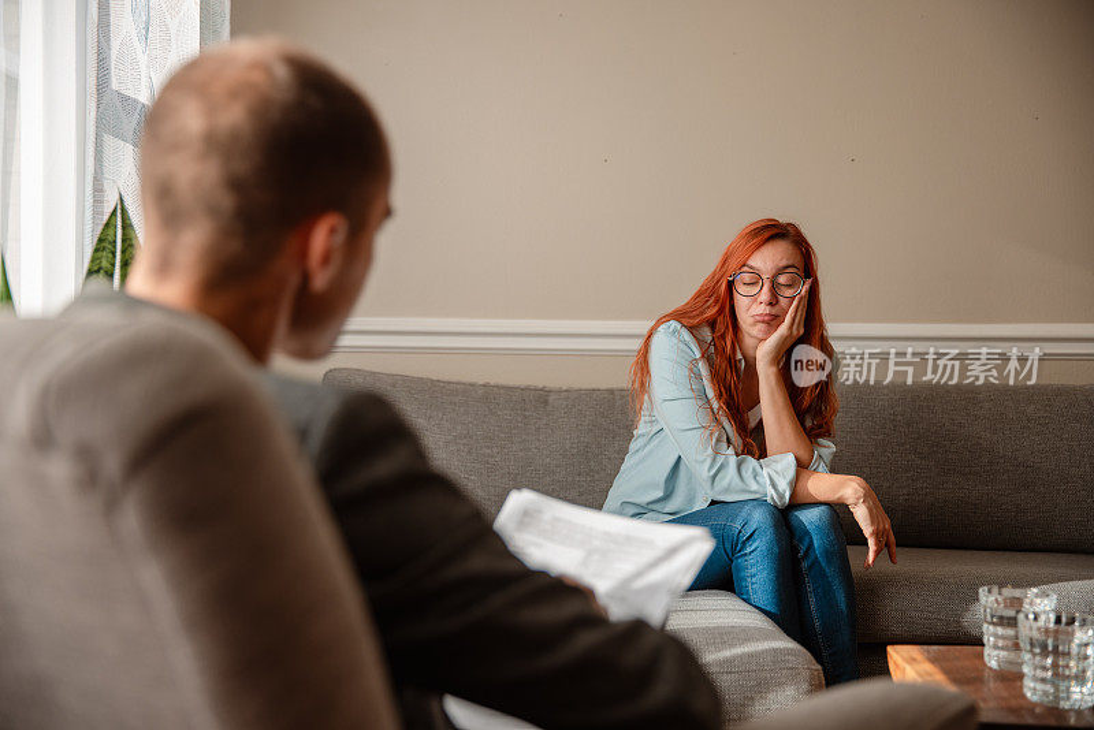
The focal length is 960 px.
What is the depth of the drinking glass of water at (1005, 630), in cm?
136.3
